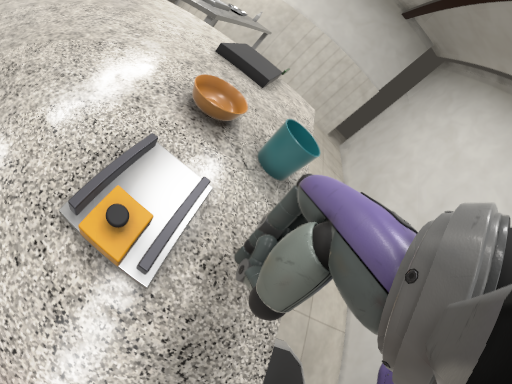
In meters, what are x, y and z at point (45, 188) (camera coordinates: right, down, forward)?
(-0.221, -0.004, 0.136)

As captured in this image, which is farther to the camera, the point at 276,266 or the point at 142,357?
the point at 142,357

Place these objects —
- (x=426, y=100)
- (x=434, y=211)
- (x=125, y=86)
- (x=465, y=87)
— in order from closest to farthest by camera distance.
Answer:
1. (x=125, y=86)
2. (x=434, y=211)
3. (x=465, y=87)
4. (x=426, y=100)

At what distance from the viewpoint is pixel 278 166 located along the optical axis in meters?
0.370

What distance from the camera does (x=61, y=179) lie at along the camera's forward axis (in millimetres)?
153

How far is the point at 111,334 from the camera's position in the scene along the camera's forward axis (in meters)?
0.120

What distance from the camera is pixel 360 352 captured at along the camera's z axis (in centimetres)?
121.9

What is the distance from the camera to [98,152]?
0.198m

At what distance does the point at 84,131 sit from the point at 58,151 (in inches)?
1.84

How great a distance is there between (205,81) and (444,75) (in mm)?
4448

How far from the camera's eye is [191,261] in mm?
214

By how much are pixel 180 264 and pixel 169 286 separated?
28 millimetres

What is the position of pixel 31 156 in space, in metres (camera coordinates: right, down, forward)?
(-0.255, -0.040, 0.132)

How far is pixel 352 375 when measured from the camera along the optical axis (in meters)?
1.091

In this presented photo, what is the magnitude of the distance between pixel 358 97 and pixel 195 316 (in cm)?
436.9

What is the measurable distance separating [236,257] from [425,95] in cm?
424.1

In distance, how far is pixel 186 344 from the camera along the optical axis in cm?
15.8

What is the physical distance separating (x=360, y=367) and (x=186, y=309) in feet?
6.097

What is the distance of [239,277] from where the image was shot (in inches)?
5.05

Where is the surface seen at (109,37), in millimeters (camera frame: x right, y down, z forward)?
(-346, -365, 301)

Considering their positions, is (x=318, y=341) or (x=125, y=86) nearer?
(x=125, y=86)

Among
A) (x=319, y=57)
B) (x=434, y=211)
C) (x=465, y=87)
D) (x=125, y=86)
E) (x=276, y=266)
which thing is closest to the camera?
(x=276, y=266)

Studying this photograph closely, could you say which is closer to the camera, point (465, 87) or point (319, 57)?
point (465, 87)
